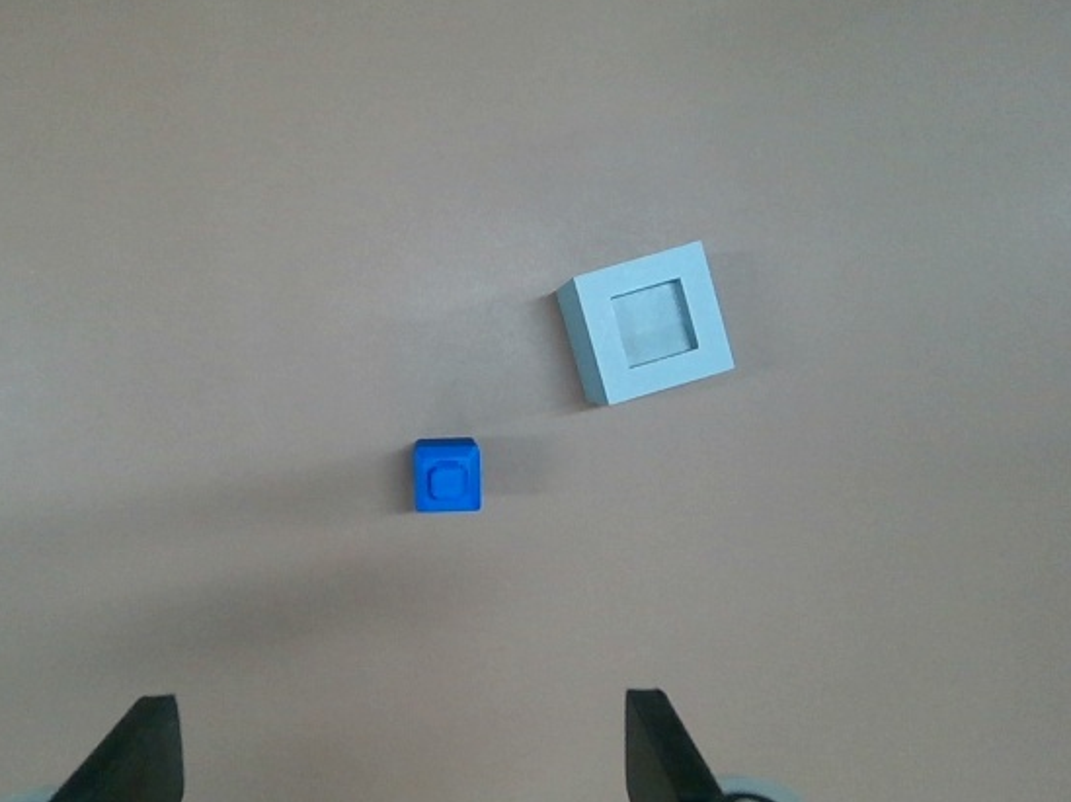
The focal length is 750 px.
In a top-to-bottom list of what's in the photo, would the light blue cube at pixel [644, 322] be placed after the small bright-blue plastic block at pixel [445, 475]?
No
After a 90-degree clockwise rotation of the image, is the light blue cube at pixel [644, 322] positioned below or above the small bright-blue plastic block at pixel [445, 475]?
Below
